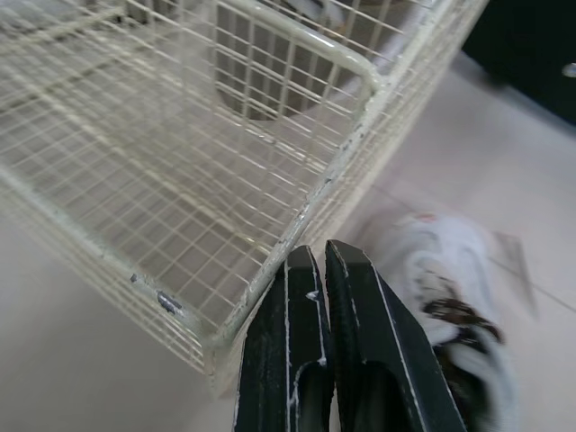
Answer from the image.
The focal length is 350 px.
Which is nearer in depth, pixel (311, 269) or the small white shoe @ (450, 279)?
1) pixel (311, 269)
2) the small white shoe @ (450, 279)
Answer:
1)
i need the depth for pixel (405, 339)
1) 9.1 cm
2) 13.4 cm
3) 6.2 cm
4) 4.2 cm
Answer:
3)
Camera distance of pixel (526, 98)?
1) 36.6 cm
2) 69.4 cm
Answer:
1)
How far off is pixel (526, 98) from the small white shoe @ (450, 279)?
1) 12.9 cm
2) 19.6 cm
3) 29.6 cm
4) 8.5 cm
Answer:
3)
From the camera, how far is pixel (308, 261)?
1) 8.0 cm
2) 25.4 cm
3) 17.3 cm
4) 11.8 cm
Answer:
1)
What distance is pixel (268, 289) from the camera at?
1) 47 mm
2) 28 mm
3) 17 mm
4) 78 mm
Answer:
4)
